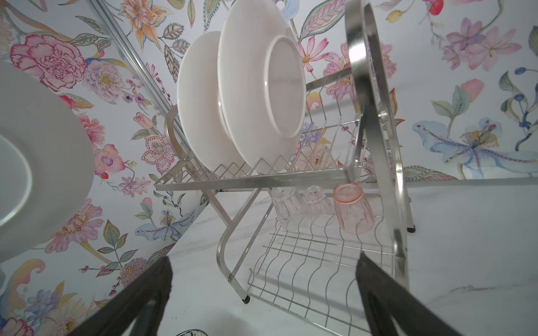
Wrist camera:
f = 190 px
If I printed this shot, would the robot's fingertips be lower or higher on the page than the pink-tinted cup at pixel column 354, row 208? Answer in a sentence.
In the shot, the robot's fingertips appear lower than the pink-tinted cup at pixel column 354, row 208.
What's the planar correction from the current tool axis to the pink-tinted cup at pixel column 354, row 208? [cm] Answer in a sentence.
To center the pink-tinted cup at pixel column 354, row 208 on the tool axis, the gripper moves 18.2cm to the right and 15.5cm down.
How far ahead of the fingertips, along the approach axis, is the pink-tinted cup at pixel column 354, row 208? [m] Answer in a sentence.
Along the gripper's pointing direction, the pink-tinted cup at pixel column 354, row 208 lies ahead of the fingertips by 0.221m.
